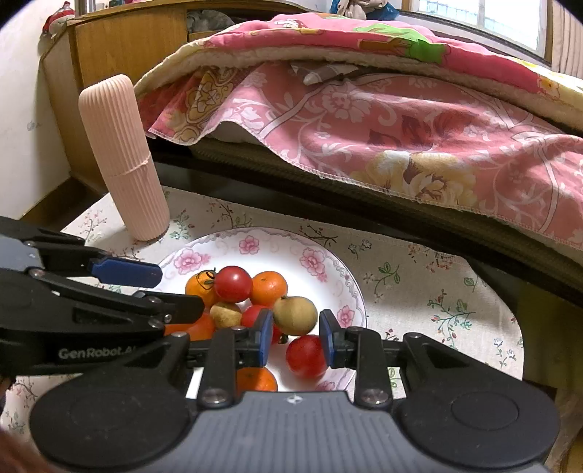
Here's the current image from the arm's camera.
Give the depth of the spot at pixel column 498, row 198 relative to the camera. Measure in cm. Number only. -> 15.8
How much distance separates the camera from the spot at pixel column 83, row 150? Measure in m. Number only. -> 0.577
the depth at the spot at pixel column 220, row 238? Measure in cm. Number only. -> 24.6
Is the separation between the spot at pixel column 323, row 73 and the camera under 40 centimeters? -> Yes
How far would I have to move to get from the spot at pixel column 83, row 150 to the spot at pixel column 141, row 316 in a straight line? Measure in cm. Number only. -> 80.0
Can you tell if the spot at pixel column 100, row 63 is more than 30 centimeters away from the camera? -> Yes
